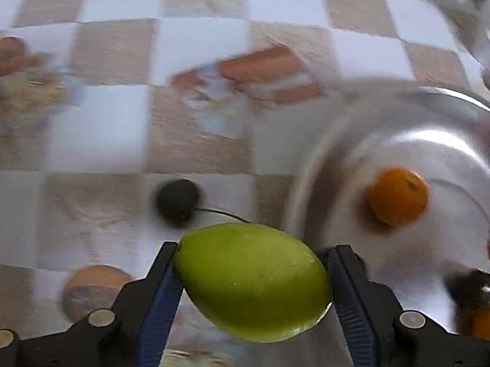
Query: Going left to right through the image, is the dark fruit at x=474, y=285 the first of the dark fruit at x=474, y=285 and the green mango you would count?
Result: No.
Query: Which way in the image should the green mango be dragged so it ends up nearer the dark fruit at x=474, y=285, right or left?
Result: Right.
